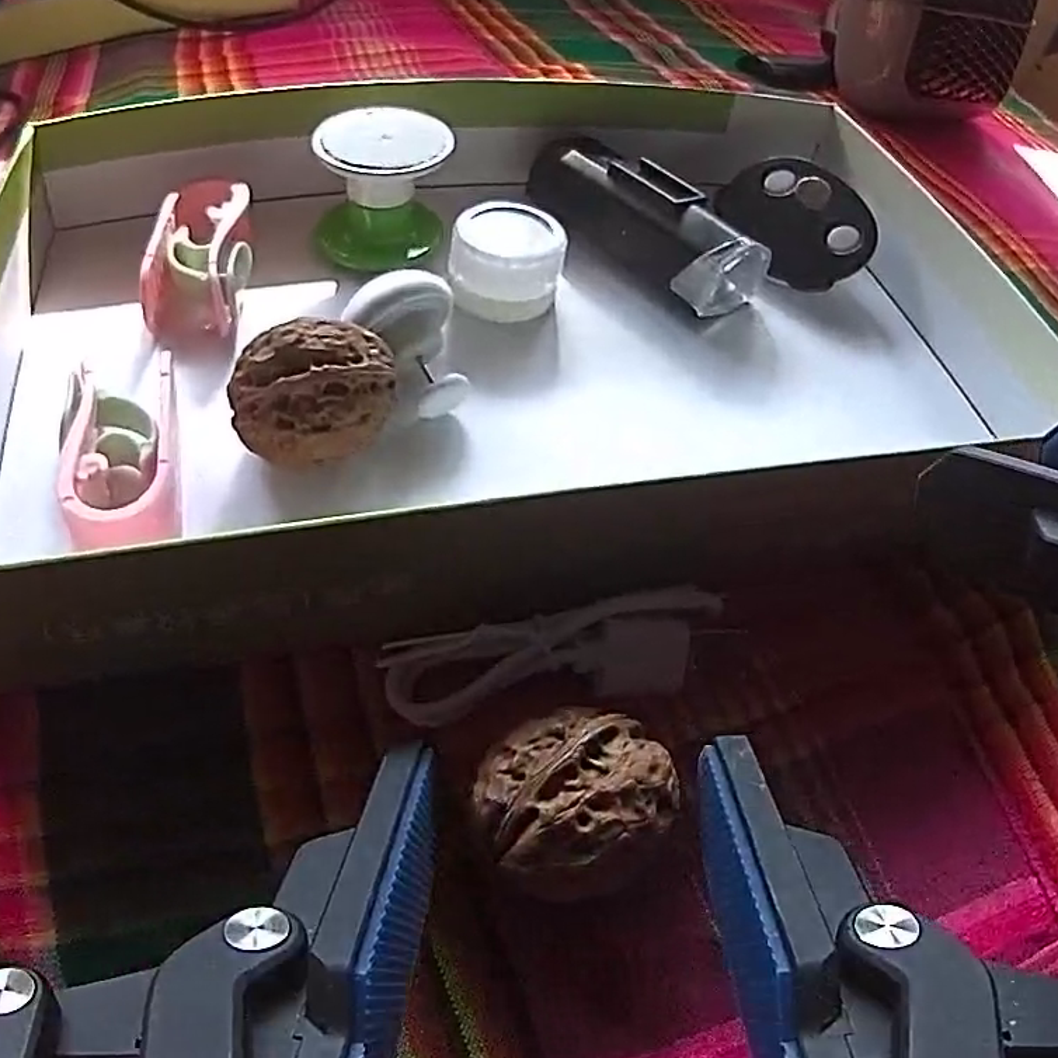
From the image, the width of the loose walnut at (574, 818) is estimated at 29 millimeters.
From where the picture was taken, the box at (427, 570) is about 130 millimeters away.
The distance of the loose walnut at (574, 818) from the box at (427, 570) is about 44 millimeters.
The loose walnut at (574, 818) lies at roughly 109 millimeters from the camera.
